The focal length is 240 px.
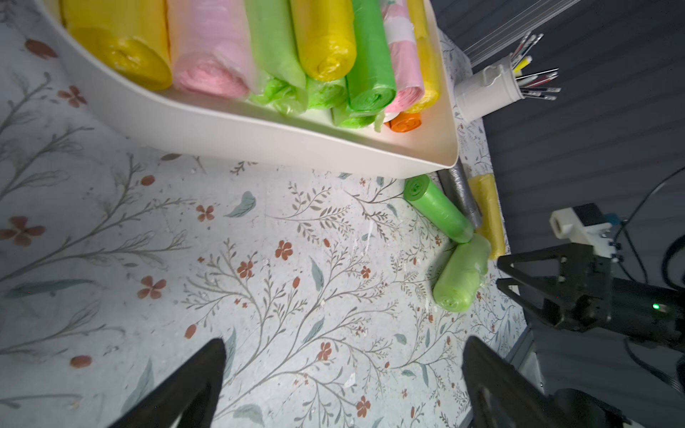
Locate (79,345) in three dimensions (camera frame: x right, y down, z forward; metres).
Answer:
(-0.138, 0.065, 0.126)

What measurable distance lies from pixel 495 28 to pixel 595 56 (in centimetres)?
23.2

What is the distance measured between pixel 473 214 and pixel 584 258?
0.175m

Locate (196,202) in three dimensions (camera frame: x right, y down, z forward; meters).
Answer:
(-0.105, -0.008, 0.173)

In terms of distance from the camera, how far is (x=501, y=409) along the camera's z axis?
76 mm

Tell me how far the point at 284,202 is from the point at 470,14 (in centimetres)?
69.2

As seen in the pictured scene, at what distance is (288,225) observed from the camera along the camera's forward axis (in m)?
0.218

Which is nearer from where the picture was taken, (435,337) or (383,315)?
(383,315)

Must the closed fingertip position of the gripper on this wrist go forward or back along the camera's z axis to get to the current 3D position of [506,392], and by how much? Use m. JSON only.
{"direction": "back", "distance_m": 0.025}

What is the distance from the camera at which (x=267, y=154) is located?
180mm

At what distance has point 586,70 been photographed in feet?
1.791

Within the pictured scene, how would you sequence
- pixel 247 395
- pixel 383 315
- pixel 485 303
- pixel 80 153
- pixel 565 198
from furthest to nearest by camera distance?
pixel 565 198
pixel 485 303
pixel 383 315
pixel 247 395
pixel 80 153

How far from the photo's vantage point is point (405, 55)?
0.795 ft

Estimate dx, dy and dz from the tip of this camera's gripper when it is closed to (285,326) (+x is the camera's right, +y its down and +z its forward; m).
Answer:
(-0.047, 0.038, 0.105)

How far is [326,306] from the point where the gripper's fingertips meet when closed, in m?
0.140

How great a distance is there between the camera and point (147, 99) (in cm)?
10.1

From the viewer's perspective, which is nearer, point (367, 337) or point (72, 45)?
point (72, 45)

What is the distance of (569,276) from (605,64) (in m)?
0.573

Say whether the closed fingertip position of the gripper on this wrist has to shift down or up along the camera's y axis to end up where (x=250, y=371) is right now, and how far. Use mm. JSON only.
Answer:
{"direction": "down", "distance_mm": 59}

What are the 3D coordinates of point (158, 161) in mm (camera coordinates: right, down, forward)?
(-124, -33, 162)

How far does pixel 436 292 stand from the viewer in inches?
13.50

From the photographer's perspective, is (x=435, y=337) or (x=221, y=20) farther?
(x=435, y=337)

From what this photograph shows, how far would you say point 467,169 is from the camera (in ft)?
1.743

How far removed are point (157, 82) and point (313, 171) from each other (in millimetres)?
135

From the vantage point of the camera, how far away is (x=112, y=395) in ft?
0.428

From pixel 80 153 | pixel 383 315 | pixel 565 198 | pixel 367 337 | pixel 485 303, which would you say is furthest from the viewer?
pixel 565 198

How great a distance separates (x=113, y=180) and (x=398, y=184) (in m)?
0.298
